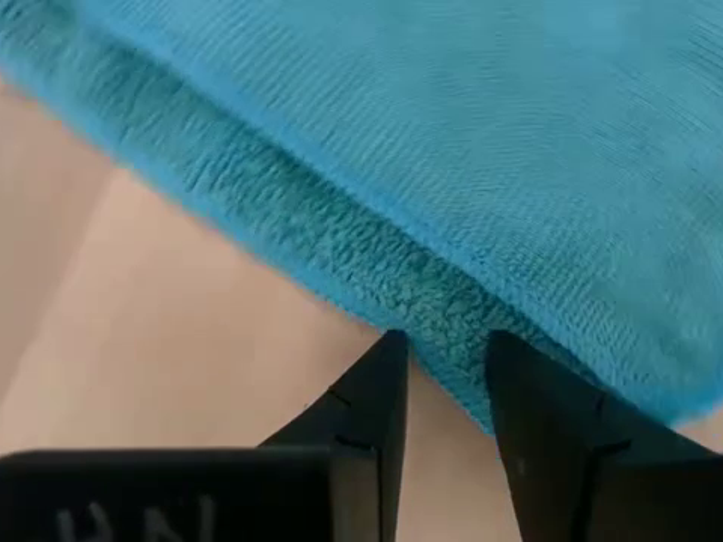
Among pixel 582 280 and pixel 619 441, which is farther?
pixel 582 280

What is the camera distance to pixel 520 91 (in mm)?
109

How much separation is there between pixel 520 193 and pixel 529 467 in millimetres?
58

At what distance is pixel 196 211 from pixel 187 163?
0.037ft

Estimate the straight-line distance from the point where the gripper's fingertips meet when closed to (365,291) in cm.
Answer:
2.4

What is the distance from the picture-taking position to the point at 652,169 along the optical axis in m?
0.11

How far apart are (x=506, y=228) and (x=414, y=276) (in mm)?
23

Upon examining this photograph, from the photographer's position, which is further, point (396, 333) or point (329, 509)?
point (396, 333)

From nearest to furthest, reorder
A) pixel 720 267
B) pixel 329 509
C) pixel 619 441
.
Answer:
pixel 329 509 < pixel 619 441 < pixel 720 267

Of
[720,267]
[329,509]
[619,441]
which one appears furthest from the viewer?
[720,267]

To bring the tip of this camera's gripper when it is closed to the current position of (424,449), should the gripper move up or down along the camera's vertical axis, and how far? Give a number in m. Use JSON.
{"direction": "down", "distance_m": 0.020}

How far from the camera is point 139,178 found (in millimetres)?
116

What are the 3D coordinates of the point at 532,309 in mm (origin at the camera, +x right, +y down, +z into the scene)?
(38, 8, 104)

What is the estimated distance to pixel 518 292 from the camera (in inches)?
4.12

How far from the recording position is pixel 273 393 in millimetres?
110

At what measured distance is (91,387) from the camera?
112mm

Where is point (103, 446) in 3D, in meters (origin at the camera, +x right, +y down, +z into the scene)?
(-0.056, 0.039, 0.111)

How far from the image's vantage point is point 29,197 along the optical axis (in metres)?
0.12

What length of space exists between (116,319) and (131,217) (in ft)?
0.08

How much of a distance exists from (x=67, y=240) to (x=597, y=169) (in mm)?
121

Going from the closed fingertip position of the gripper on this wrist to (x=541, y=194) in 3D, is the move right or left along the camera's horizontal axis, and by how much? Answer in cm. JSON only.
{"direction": "right", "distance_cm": 2.1}

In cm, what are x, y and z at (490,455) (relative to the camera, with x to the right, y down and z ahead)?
(2.9, 4.1, 10.6)

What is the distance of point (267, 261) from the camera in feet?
0.37

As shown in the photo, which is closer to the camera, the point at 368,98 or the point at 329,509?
the point at 329,509

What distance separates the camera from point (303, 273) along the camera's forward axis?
111 millimetres

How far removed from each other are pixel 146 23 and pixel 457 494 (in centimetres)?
12.7

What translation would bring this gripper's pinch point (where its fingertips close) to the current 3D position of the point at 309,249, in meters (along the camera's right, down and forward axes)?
(-0.031, -0.025, 0.003)
